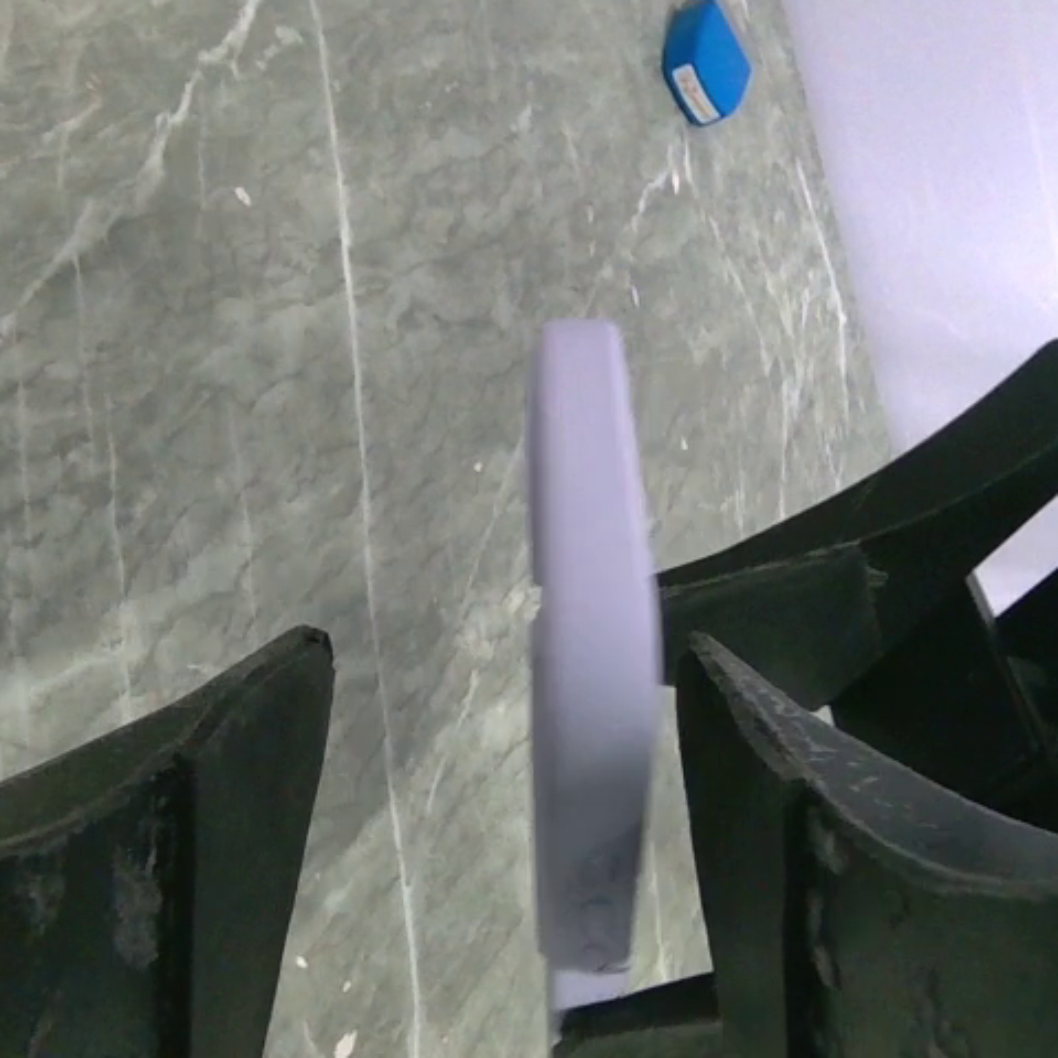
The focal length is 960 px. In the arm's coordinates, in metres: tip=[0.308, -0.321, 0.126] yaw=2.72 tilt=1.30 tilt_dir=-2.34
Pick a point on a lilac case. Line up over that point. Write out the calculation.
Lilac case: at (598, 695)
Going straight down, the gripper lands at: (141, 681)
Gap right in the picture ≈ -0.019 m (measured parallel to the ground, though from here the point appears right of the landing spot)
Gap up in the picture ≈ -0.010 m
Picture right, in the arm's axes = (cos(yaw), sin(yaw)) = (cos(2.72), sin(2.72)) = (-0.912, 0.409)
Picture up, in the arm's axes = (-sin(yaw), cos(yaw)) = (-0.409, -0.912)
Move = gap right * picture right + gap up * picture up = -0.019 * (-0.912, 0.409) + (-0.010) * (-0.409, -0.912) = (0.021, 0.001) m
New position = tip + move = (0.308, -0.321) + (0.021, 0.001) = (0.329, -0.320) m
Length of the move = sqrt(0.021^2 + 0.001^2) = 0.021 m
Lined up before moving (within 0.02 m)? 0.021 >= 0.02, so no
